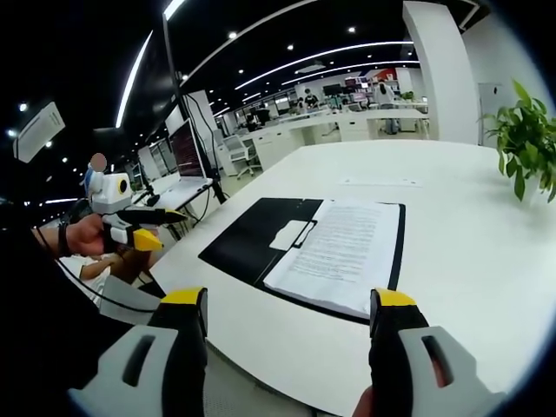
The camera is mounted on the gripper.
the depth at the pages at pixel (x=343, y=248)? Round it.
34 centimetres
How far would I have to move to get from the pages at pixel (x=343, y=248) to the point at (x=364, y=145) in a straight line? Round it.
79 centimetres
What distance separates the point at (x=371, y=257) from the camera? Round it.
30 centimetres
Compared to the point at (x=327, y=357), how much farther from the lens is the point at (x=235, y=86)? Round it.
434 centimetres
Measured from the camera, is the point at (x=368, y=95) farther than the point at (x=364, y=145)?
Yes
